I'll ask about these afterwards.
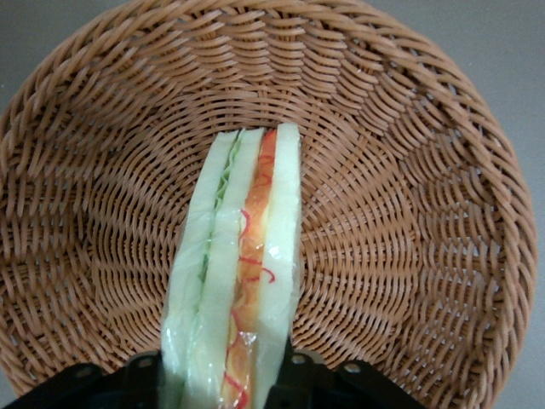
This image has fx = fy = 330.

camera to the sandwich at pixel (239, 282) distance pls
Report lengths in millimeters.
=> 132
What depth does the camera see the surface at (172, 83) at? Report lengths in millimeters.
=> 186
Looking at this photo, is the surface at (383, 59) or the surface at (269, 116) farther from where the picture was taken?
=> surface at (269, 116)
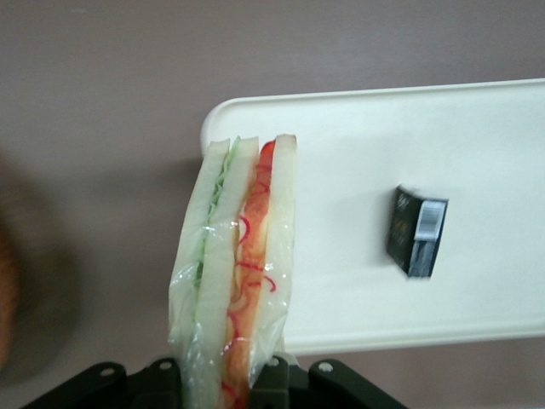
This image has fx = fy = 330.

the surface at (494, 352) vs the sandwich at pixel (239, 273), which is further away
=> surface at (494, 352)
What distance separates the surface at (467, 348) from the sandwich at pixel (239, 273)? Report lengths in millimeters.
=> 367
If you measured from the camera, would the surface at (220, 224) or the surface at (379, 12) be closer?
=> surface at (220, 224)
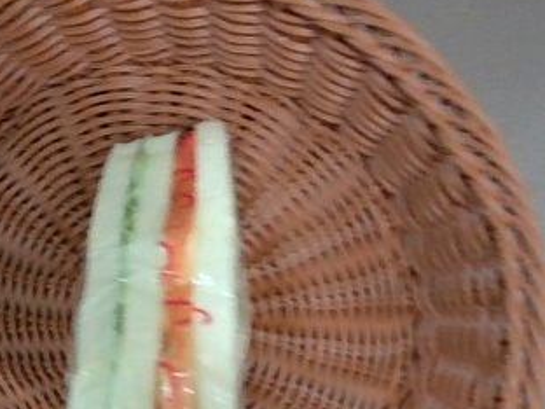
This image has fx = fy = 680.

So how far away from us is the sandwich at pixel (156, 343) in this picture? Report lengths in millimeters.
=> 201
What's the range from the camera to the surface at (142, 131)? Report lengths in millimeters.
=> 284
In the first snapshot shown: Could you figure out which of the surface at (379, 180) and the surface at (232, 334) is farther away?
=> surface at (379, 180)
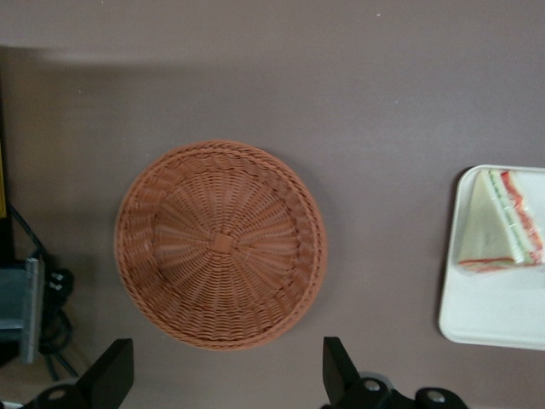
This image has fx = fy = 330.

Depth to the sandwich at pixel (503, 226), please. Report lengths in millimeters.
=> 408
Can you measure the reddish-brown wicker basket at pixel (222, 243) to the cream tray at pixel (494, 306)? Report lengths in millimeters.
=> 421
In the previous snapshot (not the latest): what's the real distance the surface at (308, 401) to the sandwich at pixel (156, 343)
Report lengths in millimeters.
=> 106
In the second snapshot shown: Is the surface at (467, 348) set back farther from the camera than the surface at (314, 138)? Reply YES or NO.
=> YES.
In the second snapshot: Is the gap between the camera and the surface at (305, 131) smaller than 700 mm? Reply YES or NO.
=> YES.
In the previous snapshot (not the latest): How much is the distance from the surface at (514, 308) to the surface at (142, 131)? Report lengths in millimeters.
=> 160
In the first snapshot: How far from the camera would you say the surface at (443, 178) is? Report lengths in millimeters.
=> 176
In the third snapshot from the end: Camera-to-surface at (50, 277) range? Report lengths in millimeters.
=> 337
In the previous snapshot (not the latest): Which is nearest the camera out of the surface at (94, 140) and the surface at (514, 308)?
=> surface at (514, 308)
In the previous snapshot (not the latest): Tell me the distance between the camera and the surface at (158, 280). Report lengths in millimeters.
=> 212
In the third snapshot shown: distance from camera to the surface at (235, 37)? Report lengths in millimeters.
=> 262
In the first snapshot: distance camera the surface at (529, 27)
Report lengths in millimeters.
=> 195
